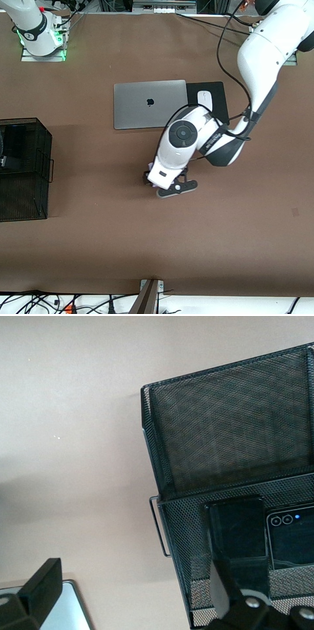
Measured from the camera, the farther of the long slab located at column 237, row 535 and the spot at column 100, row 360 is the spot at column 100, row 360.
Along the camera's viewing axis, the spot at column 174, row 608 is 0.528 metres out.
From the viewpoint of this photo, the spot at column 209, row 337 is 0.378 metres away.
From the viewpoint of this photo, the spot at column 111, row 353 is 0.398 metres away.
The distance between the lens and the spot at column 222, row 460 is 0.429 metres.
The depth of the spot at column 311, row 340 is 0.367 metres.
